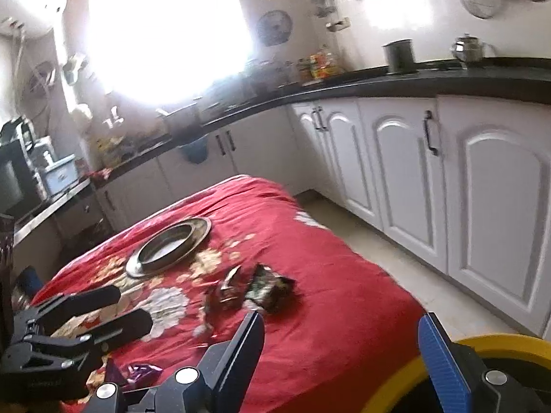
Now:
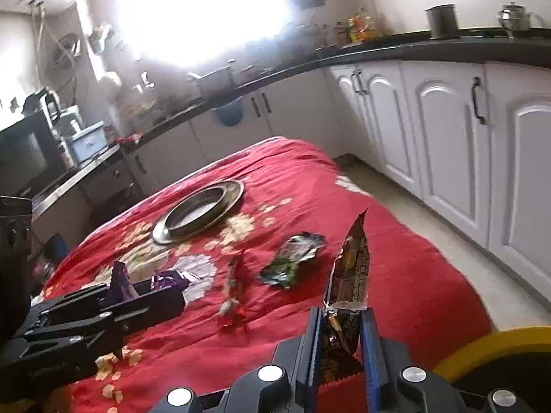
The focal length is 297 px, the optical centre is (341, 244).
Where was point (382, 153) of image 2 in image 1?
[342, 188]
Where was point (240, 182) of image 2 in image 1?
[207, 219]
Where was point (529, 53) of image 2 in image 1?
[476, 85]
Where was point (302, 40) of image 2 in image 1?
[265, 77]
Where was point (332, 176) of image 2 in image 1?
[292, 212]
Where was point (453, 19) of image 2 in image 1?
[409, 53]
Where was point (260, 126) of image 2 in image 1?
[224, 164]
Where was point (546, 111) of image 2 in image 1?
[494, 138]
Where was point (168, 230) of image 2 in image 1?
[141, 264]
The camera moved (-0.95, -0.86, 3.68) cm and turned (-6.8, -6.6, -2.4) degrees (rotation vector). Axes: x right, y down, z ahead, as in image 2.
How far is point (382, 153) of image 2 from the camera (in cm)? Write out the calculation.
Match in image 1: (342, 188)
Lens distortion: small
Corrected for the turn = (342, 188) rotated by (6.8, 6.6, 2.4) degrees = (380, 151)
Disparity in x = 380 - 382 = -2 px, too small to triangulate
Depth by eye ~ 139.1 cm
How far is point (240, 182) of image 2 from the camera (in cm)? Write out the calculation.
Match in image 1: (207, 219)
Lens distortion: too large to triangulate
Depth by eye ~ 54.2 cm
